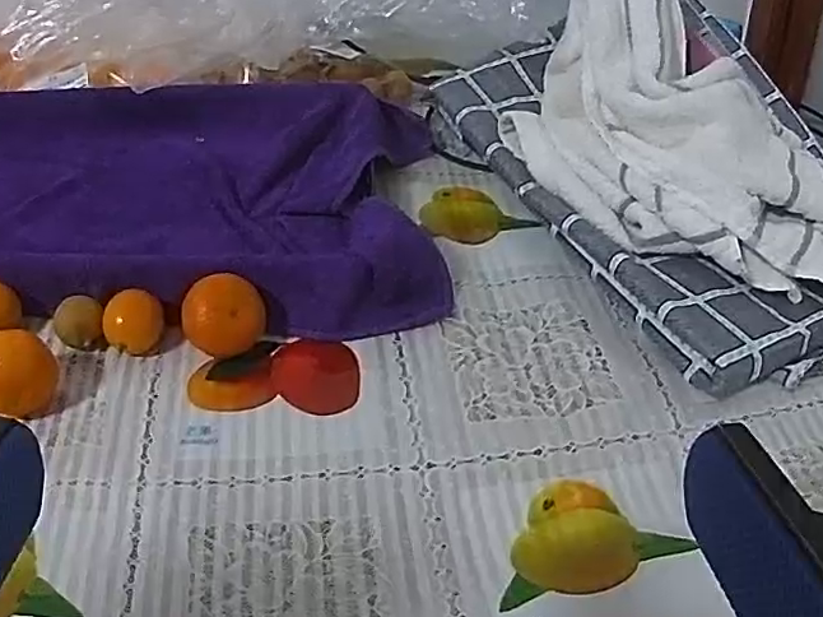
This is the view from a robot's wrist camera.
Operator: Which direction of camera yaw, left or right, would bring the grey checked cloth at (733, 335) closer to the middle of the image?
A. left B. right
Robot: B
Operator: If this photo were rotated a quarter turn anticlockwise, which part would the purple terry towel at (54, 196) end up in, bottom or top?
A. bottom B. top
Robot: A
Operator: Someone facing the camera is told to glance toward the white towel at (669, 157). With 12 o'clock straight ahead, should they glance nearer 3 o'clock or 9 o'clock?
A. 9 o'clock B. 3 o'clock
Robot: A
